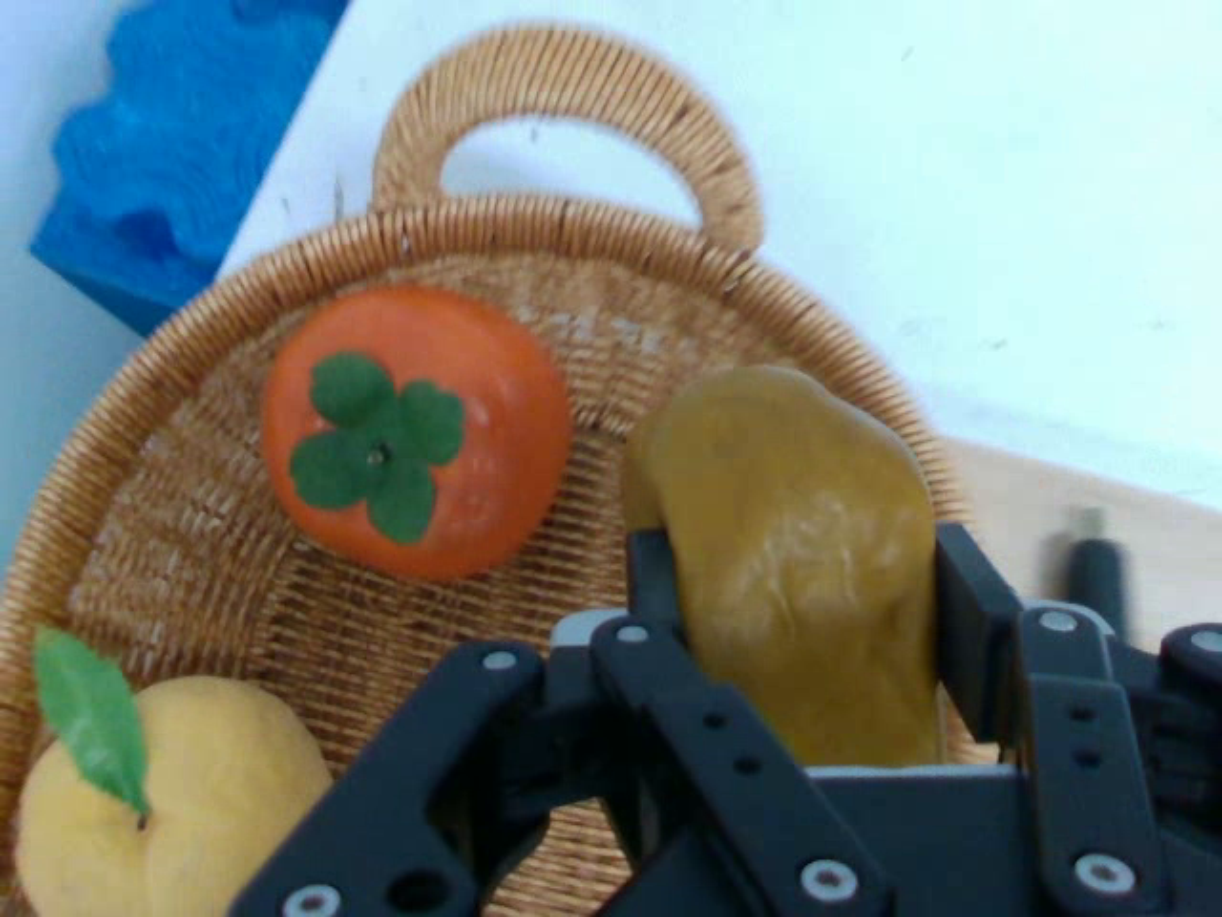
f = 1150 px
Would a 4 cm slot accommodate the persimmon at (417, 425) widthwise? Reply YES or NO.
NO
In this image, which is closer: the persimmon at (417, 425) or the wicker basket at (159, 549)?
The persimmon
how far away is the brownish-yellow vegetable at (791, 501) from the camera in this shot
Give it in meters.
Approx. 0.173 m
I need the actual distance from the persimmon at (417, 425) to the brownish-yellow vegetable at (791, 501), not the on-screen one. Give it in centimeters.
Approx. 15.9 cm
